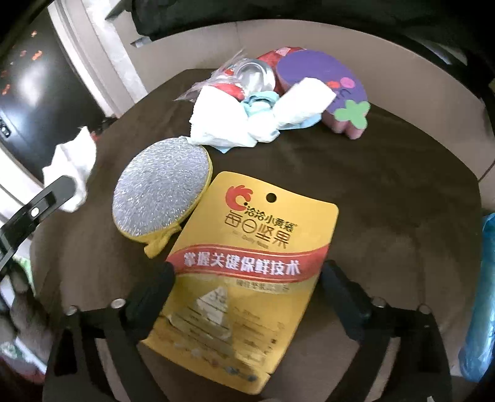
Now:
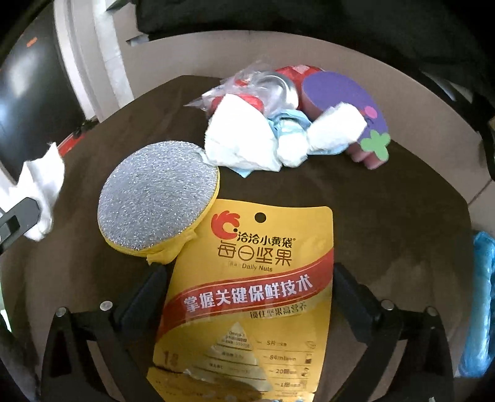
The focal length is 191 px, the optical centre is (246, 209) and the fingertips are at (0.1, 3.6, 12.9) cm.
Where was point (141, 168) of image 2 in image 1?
[148, 165]
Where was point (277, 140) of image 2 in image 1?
[248, 120]
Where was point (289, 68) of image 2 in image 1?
[273, 52]
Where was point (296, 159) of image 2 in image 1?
[268, 135]
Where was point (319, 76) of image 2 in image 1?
[293, 56]
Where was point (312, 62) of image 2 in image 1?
[296, 42]
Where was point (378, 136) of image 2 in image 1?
[355, 105]
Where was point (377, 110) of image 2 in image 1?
[354, 80]
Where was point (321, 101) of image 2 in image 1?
[293, 79]
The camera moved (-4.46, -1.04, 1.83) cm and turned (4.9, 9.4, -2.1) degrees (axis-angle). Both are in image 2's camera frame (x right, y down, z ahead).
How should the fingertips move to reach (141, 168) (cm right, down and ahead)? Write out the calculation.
Same point in image 1: (148, 165)
Lens distortion: too large to triangulate
Depth by eye ~ 13.5 cm
Right of the camera ~ -8.5 cm
Down from the camera ~ -3.3 cm
Offset = (right, down, depth) - fingertips = (-8.5, -3.3, 13.5) - (0.1, 3.6, 12.9) = (-8.6, -6.9, 0.6) cm
Between the fingers? no
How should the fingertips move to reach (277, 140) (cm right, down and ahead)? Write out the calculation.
Same point in image 1: (248, 120)
Lens distortion: small
With the camera's turn undone = (248, 120) rotated by (-4.9, -9.4, 2.1) degrees = (220, 138)
Parallax in x = 220 - 277 = -57 px
Pixels from centre = 220 - 246 = -26 px
Depth = (focal length * move right - pixels from centre * move ahead) / parallax = (191 * (-4.46) - (-26) * 1.83) / (-57) = (-851.86 - (-47.58)) / (-57) = -804.28 / (-57) = 14.1 cm
Right of the camera ~ 2.4 cm
Down from the camera ~ -5.4 cm
Offset = (right, down, depth) - fingertips = (2.4, -5.4, 14.1) - (0.1, 3.6, 12.9) = (2.3, -9.0, 1.2) cm
Between the fingers? no
